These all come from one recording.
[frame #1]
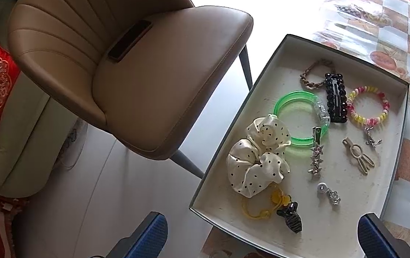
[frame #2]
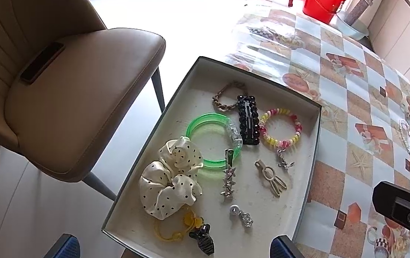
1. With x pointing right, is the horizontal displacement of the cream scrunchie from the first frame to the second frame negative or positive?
Negative
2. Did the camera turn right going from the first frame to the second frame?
Yes
